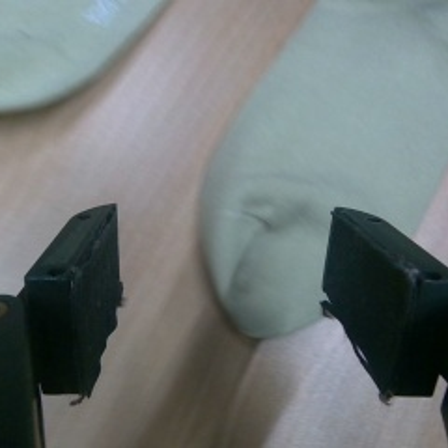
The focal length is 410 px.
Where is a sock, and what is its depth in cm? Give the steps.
Position in the image: (344, 135)
Edge pixels: (270, 71), (435, 190)
Size in pixels = sqrt((435 - 270)**2 + (190 - 71)**2) = 203 px
Real size ~ 7.6 cm
Depth = focal length * real size / size in pixels = 410 * 7.6 / 203 = 15.3 cm
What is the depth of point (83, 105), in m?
0.155
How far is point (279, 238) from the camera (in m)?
0.135
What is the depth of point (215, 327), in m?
0.132
